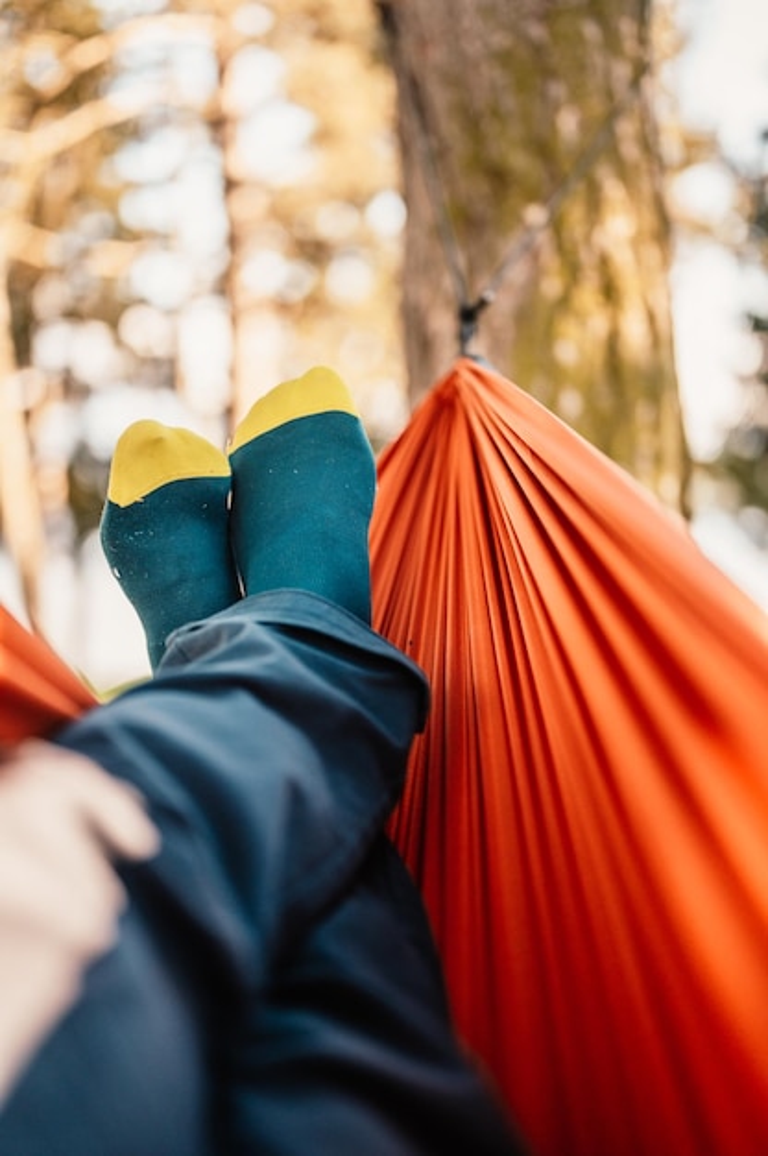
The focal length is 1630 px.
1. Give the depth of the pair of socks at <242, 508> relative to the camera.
Somewhere near 115.6 centimetres.
